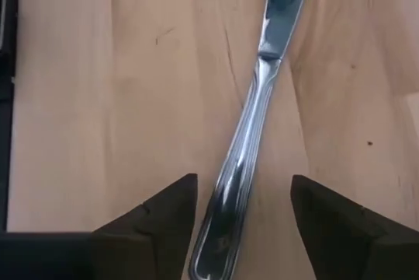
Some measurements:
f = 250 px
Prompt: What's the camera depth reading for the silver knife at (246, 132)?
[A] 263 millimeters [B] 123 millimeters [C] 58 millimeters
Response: B

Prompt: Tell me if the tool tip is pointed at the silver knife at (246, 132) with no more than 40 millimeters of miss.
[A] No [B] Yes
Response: B

